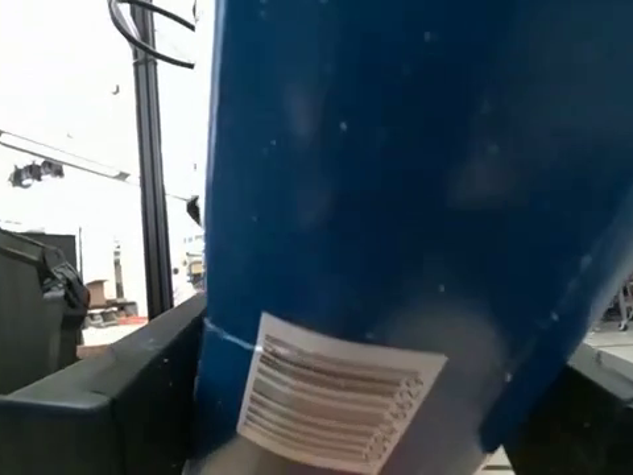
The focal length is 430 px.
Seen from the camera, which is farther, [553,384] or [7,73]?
[7,73]

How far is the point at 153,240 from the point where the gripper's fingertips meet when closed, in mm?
628

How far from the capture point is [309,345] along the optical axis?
2.46 inches

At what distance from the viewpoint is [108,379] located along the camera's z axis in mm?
62

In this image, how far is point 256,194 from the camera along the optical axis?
56 mm

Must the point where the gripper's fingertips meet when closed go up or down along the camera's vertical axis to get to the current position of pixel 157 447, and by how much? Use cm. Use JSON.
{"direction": "down", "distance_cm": 1.8}

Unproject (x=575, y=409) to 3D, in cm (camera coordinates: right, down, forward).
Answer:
(4.2, 2.8, 7.0)

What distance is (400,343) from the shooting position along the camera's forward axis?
0.061 metres

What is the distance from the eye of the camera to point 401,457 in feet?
0.233

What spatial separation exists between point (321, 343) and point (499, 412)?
0.111ft

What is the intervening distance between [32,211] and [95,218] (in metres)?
0.429

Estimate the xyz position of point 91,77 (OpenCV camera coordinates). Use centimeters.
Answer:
(-159.9, -113.8, 297.7)

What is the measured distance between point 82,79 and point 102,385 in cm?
348.5

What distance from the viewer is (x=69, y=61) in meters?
2.775

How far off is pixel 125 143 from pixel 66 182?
600 millimetres

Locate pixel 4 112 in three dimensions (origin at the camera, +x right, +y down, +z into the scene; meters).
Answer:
(-1.996, -0.797, 2.651)

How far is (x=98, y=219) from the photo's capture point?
3.291 meters

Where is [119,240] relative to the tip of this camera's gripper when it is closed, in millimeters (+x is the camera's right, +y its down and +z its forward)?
(-1570, 8, 3218)

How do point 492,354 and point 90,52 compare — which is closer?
point 492,354

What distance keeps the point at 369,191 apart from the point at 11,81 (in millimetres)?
3291

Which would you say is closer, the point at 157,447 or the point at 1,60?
the point at 157,447

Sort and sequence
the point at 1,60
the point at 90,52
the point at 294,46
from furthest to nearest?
the point at 90,52, the point at 1,60, the point at 294,46

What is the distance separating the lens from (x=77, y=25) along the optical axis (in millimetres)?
2672

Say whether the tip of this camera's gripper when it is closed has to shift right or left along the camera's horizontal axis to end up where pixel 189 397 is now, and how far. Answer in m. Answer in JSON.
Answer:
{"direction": "left", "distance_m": 0.033}

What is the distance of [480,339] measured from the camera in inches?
2.43

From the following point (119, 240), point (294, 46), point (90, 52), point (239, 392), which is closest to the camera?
point (294, 46)

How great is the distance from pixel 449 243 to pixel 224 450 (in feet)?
0.182
